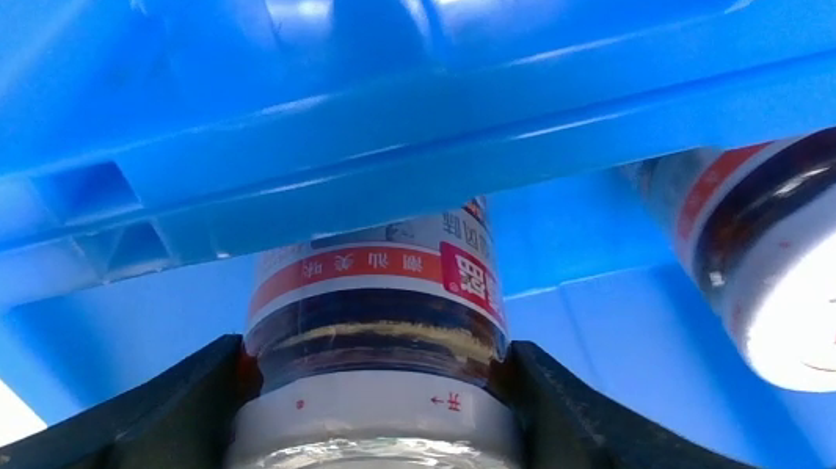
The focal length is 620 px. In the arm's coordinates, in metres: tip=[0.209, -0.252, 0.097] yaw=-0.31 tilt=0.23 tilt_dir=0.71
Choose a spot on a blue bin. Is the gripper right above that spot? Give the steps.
Blue bin: at (165, 90)
Going straight down, the gripper lands at: (377, 352)
Gap right in the image ≈ -0.033 m
Gap up in the image ≈ 0.069 m
Image right, in the arm's axes = (cos(yaw), sin(yaw)) = (cos(-0.31), sin(-0.31)) = (0.952, -0.305)
Image up, in the arm's axes = (-sin(yaw), cos(yaw)) = (0.305, 0.952)
Move = gap right * image right + gap up * image up = -0.033 * (0.952, -0.305) + 0.069 * (0.305, 0.952) = (-0.010, 0.076) m
Target = tip + move = (0.209, -0.252) + (-0.010, 0.076) = (0.199, -0.176) m
Length of the move = sqrt((-0.010)^2 + 0.076^2) = 0.077 m
Lined up (within 0.02 m)? 0.077 >= 0.02, so no
